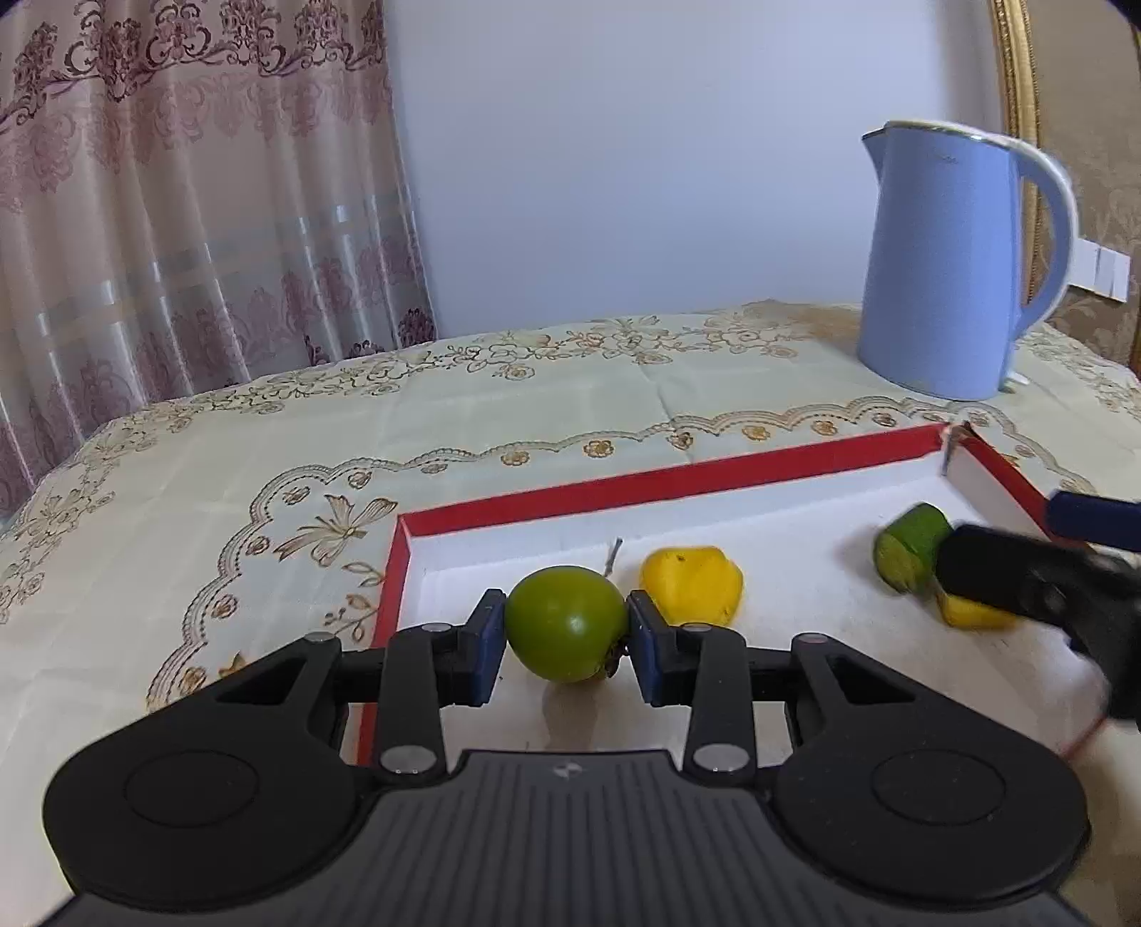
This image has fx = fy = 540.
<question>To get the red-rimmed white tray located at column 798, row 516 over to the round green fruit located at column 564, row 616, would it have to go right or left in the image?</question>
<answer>left</answer>
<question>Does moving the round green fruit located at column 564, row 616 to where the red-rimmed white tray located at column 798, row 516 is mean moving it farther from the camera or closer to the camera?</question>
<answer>farther</answer>
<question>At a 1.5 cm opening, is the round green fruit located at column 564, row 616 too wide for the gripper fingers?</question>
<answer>Yes</answer>
